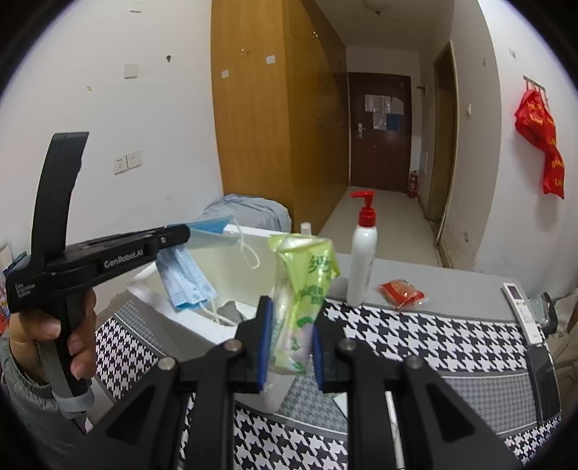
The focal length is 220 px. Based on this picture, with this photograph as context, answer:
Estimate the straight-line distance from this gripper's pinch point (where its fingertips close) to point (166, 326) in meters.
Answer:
0.14

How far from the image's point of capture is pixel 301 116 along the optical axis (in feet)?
4.47

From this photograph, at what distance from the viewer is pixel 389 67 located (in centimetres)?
239.4

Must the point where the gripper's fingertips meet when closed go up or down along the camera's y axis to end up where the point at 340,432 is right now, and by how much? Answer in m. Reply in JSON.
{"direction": "down", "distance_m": 0.186}

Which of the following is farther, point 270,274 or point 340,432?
point 270,274

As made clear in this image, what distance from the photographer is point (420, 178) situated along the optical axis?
291.6cm

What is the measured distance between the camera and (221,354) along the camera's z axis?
6.8 cm

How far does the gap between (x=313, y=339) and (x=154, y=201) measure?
131.1 cm

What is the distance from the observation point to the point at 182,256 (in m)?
0.19

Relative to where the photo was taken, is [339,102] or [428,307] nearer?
[428,307]

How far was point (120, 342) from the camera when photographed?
0.984 feet

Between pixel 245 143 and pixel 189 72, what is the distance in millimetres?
683

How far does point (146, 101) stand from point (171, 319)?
1295mm

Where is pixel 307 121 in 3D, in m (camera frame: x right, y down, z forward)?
(0.137, -0.945, 1.489)

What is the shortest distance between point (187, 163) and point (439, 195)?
8.717ft

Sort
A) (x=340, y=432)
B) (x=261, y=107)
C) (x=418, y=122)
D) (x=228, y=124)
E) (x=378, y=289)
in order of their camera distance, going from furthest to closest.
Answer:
1. (x=418, y=122)
2. (x=228, y=124)
3. (x=261, y=107)
4. (x=378, y=289)
5. (x=340, y=432)

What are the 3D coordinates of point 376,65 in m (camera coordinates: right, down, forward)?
(1.408, -2.896, 2.469)

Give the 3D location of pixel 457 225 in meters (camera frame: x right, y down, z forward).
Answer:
(1.338, -0.163, 1.386)

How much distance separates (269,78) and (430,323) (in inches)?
57.68

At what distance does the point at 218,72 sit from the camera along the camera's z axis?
1.16 meters

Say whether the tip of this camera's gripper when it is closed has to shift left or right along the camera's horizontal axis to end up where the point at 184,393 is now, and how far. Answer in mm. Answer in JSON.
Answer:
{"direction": "left", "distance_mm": 38}

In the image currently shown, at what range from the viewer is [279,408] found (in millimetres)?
225

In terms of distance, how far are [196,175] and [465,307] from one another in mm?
1549

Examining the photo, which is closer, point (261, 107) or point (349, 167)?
point (261, 107)

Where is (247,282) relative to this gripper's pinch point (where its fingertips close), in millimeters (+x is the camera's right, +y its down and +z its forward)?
(-66, 20, 208)

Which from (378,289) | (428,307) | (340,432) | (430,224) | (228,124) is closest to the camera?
(340,432)

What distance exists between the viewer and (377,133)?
3078mm
